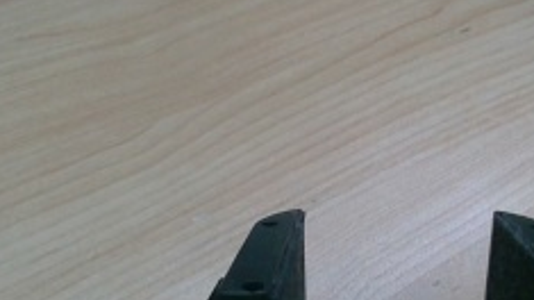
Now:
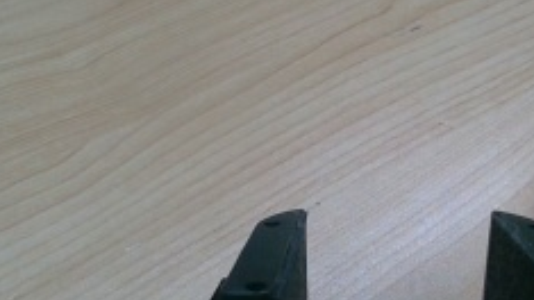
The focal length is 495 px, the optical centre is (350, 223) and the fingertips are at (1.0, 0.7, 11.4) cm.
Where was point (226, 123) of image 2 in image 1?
[285, 110]
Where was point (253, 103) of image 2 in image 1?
[311, 92]
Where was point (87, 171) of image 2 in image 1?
[157, 147]
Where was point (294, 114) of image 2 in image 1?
[350, 104]
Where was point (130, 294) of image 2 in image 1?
[199, 259]
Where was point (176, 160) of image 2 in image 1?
[239, 141]
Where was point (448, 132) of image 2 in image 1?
[496, 127]
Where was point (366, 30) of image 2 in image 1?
[418, 30]
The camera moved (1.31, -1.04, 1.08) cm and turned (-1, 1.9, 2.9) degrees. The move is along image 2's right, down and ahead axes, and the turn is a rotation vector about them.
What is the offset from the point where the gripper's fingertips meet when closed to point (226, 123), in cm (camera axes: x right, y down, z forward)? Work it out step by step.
In image 1: (285, 110)
Lens distortion: small
Without the rotation = (285, 110) rotated by (1, -1.9, -2.9) degrees = (262, 104)
Disparity in x = 262 − 226 = 36 px
Pixels from centre = 262 − 350 = -88 px
Depth = (focal length × move right − pixels from centre × move ahead) ÷ disparity = (495 × 1.31 − (-88) × 1.08) ÷ 36 = (648.45 − (-95.04)) ÷ 36 = 743.49 ÷ 36 = 20.7 cm
Right of the camera = (x − centre x) × depth ÷ focal length = (226 − 350) × 20.7 ÷ 495 = -5.2 cm
Down from the camera = (y − centre y) × depth ÷ focal length = (123 − 223) × 20.7 ÷ 495 = -4.2 cm
Offset = (right, down, depth) − fingertips = (-5.2, -4.2, 20.7) − (1.0, 0.7, 11.4) = (-6.2, -4.9, 9.3) cm
Would closing now pinch that exact spot? no
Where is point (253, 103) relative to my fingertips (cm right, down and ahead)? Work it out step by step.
In image 1: (311, 92)
Lens distortion: small
Without the rotation = (311, 92) rotated by (1, -1.9, -2.9) degrees = (287, 85)
Disparity in x = 287 − 253 = 34 px
Pixels from centre = 287 − 350 = -63 px
Depth = (focal length × move right − pixels from centre × move ahead) ÷ disparity = (495 × 1.31 − (-63) × 1.08) ÷ 34 = (648.45 − (-68.04)) ÷ 34 = 716.49 ÷ 34 = 21.1 cm
Right of the camera = (x − centre x) × depth ÷ focal length = (253 − 350) × 21.1 ÷ 495 = -4.1 cm
Down from the camera = (y − centre y) × depth ÷ focal length = (103 − 223) × 21.1 ÷ 495 = -5.1 cm
Offset = (right, down, depth) − fingertips = (-4.1, -5.1, 21.1) − (1.0, 0.7, 11.4) = (-5.1, -5.8, 9.7) cm
Would closing now pinch that exact spot? no
